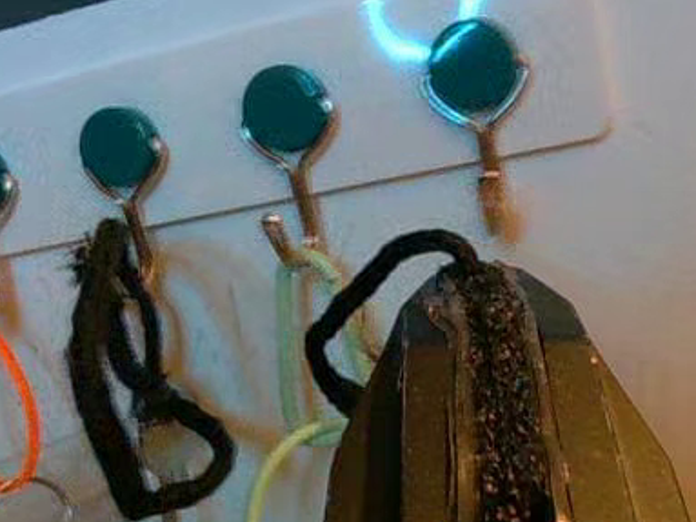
- Measured from the camera, is the spot at pixel (417, 146) farther than the spot at pixel (178, 310)? (Y/N)
= N.
- What is the distance between the spot at pixel (178, 310) and the spot at pixel (304, 0), measured point to point, in centimeters? A rough figure will do. Number only.
= 8
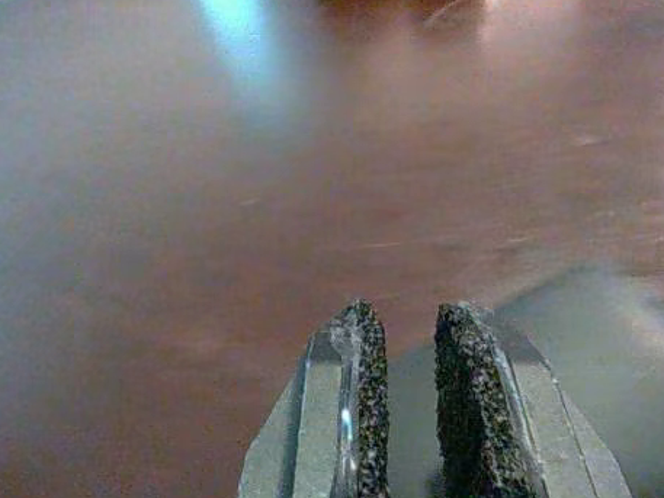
- Measured from the camera, is the spot at pixel (268, 227) farther than the spot at pixel (163, 337)? (Y/N)
= Y.
- What is the distance between the spot at pixel (163, 337) and the spot at pixel (268, 227), measured point to point, in centimeters? A rough figure will do. Number only.
= 5
